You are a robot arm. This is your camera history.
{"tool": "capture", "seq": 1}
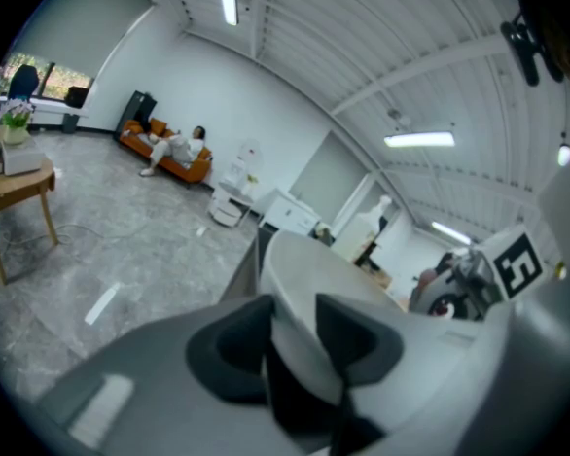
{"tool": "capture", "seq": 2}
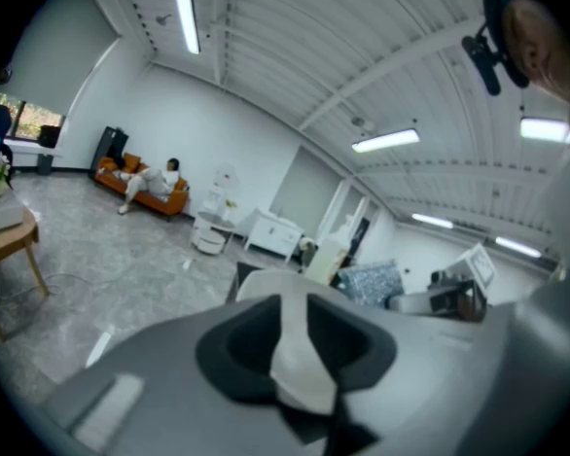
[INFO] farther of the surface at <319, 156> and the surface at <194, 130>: surface at <319, 156>
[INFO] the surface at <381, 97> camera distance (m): 1.2
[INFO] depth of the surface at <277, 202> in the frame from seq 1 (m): 2.5
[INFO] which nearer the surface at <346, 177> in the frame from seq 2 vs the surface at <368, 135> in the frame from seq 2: surface at <368, 135> in the frame from seq 2
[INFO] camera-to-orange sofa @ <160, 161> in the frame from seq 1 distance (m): 1.7
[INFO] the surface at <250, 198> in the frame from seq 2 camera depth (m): 2.9
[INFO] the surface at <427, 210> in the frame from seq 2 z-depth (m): 2.9
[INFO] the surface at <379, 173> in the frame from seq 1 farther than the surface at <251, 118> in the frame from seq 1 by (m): 1.0
